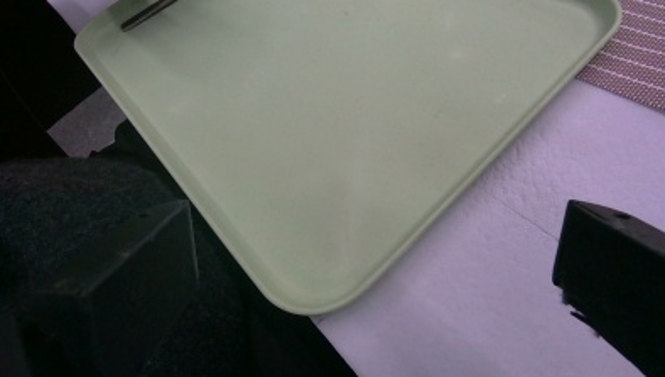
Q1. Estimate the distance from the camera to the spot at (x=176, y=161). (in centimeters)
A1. 25.2

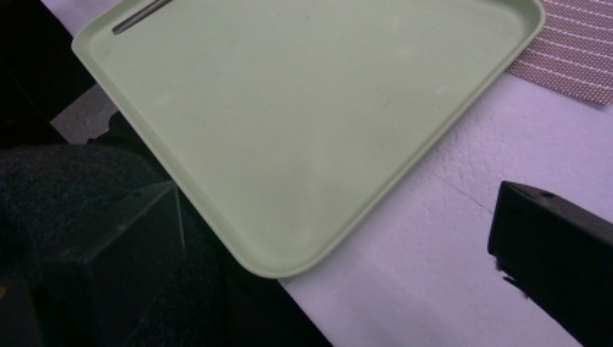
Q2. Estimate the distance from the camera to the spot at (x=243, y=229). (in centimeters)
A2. 19.8

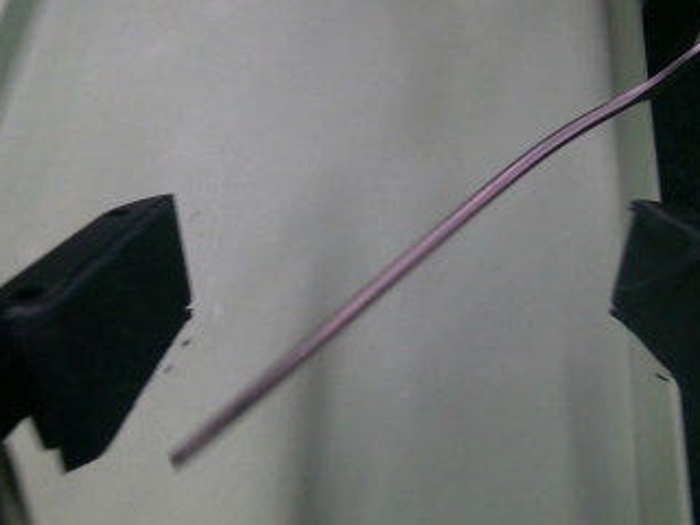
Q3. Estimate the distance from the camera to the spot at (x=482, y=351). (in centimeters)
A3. 17.1

